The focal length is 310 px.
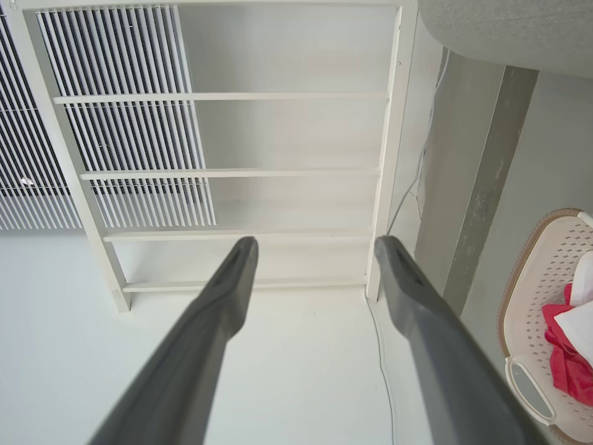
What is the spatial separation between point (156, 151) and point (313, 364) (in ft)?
2.628

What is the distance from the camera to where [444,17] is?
0.306 m

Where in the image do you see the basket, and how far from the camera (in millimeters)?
(537, 266), 438 millimeters

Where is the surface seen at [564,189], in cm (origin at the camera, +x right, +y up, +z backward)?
(47.2, 5.8, -50.4)

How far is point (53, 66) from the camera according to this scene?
2.371ft

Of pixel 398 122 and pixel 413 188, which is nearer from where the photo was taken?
pixel 398 122

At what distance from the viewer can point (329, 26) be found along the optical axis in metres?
0.780

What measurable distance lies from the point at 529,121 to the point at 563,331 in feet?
1.345

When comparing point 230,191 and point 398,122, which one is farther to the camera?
point 230,191

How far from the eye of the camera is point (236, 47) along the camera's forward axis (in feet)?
2.626

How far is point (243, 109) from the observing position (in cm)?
88.6

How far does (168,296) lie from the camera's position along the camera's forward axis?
1.050 meters

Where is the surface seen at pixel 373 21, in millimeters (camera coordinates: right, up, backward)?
(200, 520, -765)

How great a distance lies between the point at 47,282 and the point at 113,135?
2.087 ft

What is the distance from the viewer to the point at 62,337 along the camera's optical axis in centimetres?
101.8

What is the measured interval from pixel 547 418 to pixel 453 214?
1.626ft

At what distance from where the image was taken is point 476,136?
66.3 cm
